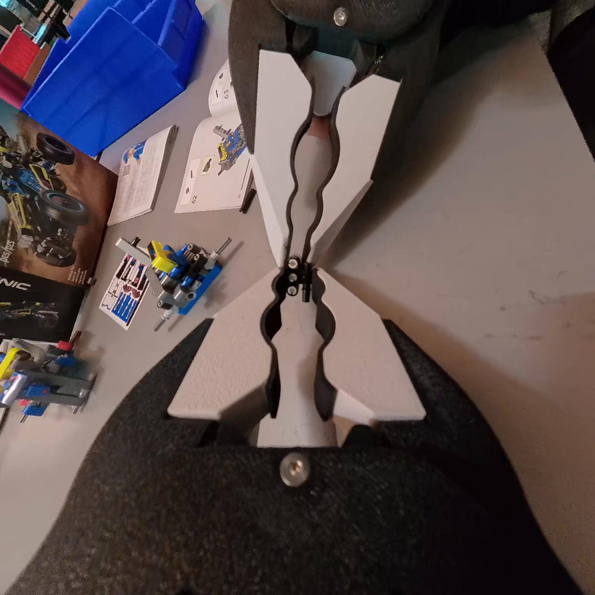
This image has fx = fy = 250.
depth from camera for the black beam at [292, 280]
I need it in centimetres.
14.4 cm
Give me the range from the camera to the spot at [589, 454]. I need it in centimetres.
9.0 cm
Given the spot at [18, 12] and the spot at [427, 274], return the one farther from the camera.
the spot at [18, 12]
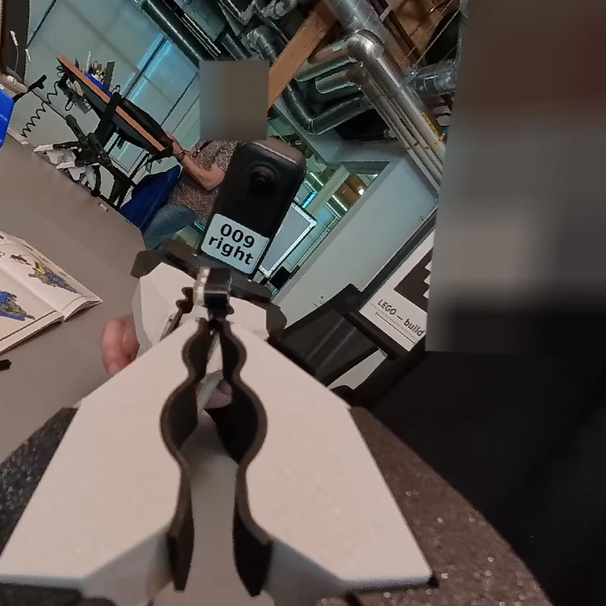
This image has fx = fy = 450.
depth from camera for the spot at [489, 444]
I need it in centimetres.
32.6 cm
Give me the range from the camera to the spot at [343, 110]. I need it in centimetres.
481.5 cm
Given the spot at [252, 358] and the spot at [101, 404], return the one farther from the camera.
the spot at [252, 358]
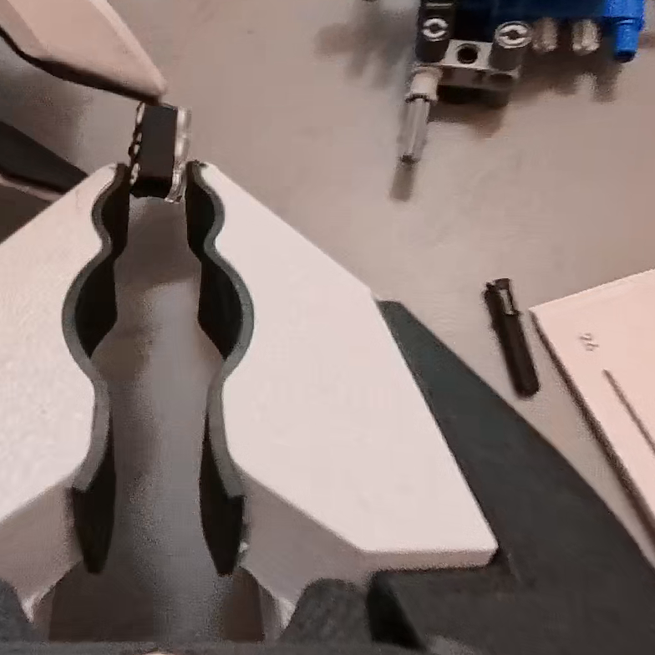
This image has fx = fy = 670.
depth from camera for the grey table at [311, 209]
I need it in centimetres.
16.9 cm
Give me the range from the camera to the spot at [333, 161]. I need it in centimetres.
17.2 cm
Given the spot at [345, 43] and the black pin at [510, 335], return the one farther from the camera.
the spot at [345, 43]
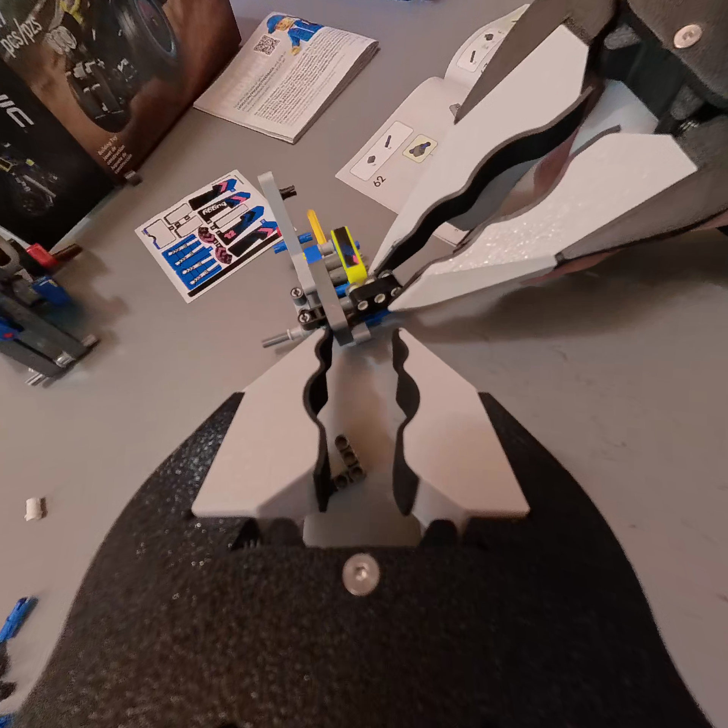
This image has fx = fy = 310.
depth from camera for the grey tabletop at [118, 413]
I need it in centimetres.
16.7 cm
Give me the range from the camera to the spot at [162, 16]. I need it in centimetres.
21.3 cm
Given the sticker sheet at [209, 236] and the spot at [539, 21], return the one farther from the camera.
the sticker sheet at [209, 236]
